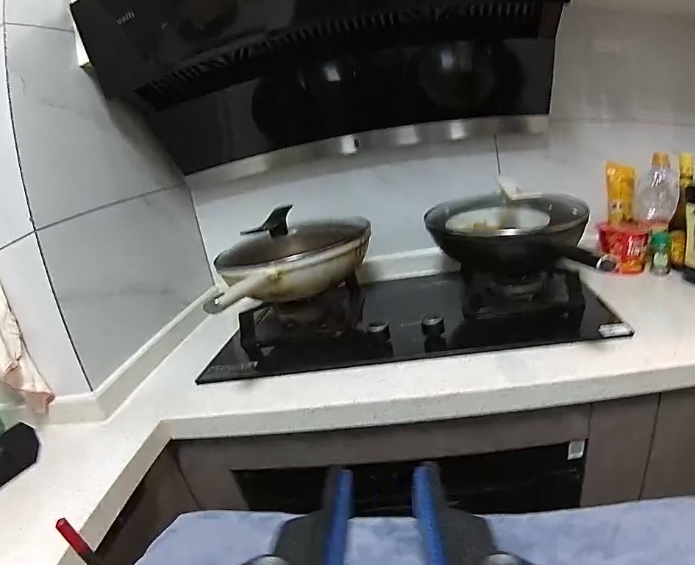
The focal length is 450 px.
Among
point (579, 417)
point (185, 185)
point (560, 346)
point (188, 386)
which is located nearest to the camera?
point (579, 417)

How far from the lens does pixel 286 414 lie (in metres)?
0.644

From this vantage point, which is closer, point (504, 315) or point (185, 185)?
point (504, 315)

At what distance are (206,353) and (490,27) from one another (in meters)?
0.873

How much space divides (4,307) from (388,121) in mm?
862

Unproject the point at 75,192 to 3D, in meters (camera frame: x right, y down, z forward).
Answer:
(-0.508, -0.191, 0.739)

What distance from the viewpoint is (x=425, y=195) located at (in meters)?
1.100

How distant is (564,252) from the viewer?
2.024 feet

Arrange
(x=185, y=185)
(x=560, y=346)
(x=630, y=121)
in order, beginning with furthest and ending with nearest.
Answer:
(x=185, y=185), (x=630, y=121), (x=560, y=346)

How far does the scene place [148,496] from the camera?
0.600 meters

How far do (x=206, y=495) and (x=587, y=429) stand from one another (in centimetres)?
66.2

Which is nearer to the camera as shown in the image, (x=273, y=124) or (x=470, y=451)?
(x=470, y=451)

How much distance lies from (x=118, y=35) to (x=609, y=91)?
3.616 feet

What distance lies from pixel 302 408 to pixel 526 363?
1.098 ft

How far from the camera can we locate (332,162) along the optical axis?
1.111 m

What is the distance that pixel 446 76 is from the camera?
0.884 m

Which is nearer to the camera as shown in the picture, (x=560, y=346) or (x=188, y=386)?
(x=560, y=346)

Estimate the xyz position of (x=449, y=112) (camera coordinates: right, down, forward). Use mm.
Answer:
(217, -387, 952)

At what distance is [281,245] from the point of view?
2.813ft

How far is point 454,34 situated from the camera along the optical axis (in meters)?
0.797

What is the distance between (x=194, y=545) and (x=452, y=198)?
0.931 m

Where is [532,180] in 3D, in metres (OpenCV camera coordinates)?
(0.446, -0.266, 1.047)

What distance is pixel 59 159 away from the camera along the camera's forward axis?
2.279ft
